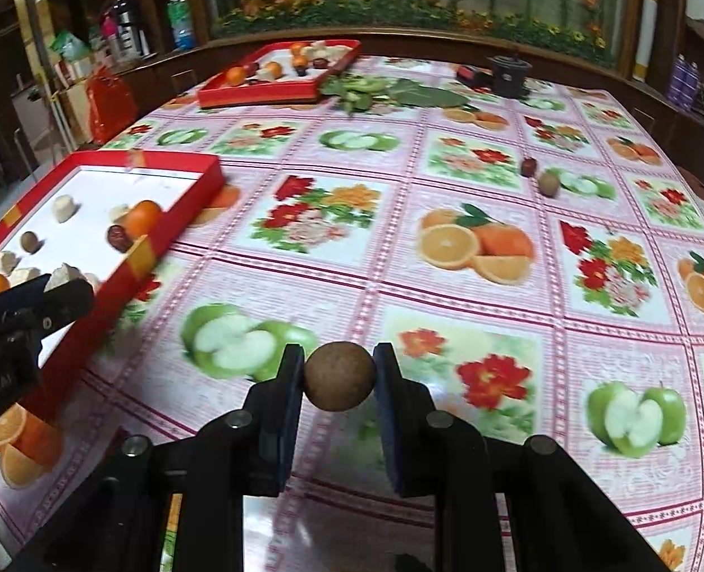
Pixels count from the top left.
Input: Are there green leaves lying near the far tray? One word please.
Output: Yes
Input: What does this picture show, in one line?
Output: A gripper holding a round brown object above a table with a patterned cloth and red-edged trays of small food items.
Input: In this picture, how far from the camera is the brown round fruit at [340, 375]?
Output: roughly 10 centimetres
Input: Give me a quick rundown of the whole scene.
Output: A black two-finger gripper is holding a round brown item over a table covered with a pink checked cloth printed with fruit and flowers. Two red-rimmed trays with white bottoms sit on the left and toward the back, holding orange fruit and other small pieces. Green leaves, a small black pot and a couple of loose brown items are also on the table.
Input: closer one? point [145, 426] / the dark red fruit at [528, 166]
Output: point [145, 426]
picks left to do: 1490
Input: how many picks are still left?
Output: There are 1490 picks left to do.
